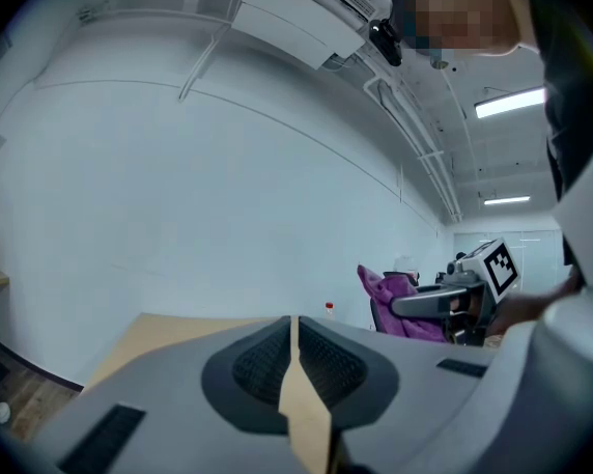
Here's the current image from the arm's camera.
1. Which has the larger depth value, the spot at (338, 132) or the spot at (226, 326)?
The spot at (338, 132) is farther.
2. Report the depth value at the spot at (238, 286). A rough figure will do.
Estimated at 839 mm.
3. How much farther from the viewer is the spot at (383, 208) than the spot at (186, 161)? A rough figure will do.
It's 866 mm deeper.
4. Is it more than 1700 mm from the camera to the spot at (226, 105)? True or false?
false
